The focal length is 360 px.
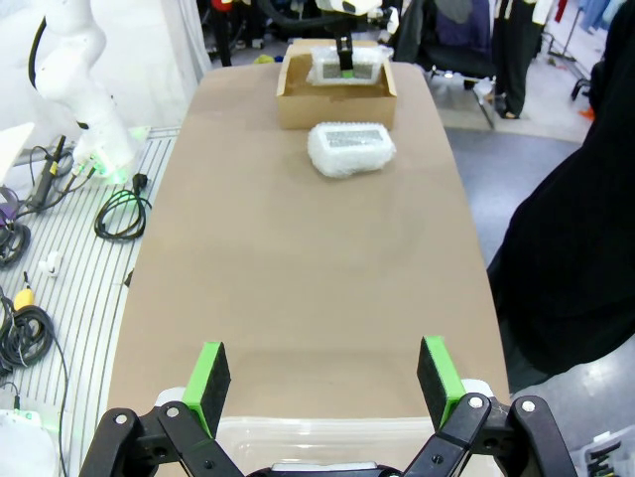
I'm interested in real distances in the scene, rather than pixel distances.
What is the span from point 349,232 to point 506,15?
84.33 inches

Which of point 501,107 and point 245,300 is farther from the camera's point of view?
point 501,107

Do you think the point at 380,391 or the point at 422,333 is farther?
the point at 422,333

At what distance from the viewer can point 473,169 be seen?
194.8 centimetres

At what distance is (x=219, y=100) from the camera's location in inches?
32.46

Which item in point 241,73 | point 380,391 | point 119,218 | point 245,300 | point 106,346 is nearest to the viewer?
point 380,391

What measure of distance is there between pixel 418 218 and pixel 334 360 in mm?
287

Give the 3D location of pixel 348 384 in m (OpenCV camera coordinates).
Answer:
(0.041, 0.188, 0.468)

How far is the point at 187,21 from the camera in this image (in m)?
1.743

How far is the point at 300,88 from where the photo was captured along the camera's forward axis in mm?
829

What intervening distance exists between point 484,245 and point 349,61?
130.9 cm

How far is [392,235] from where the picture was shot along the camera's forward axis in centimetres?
59.7

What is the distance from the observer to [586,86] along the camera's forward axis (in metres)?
2.418

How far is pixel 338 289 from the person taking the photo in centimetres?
54.7

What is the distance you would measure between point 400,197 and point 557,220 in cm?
28.4

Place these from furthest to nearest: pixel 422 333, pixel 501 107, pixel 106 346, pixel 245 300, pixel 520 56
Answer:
1. pixel 501 107
2. pixel 520 56
3. pixel 106 346
4. pixel 245 300
5. pixel 422 333

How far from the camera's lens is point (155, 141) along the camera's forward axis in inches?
37.72

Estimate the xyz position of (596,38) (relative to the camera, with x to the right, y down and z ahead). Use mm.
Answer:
(3883, -2885, 3315)

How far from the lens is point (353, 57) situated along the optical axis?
709 mm

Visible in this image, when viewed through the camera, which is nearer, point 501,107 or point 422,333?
point 422,333

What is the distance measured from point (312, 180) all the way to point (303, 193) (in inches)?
1.37

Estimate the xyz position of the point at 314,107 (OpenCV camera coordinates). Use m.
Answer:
(-0.009, -0.279, 0.701)

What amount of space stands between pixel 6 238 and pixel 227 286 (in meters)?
0.791
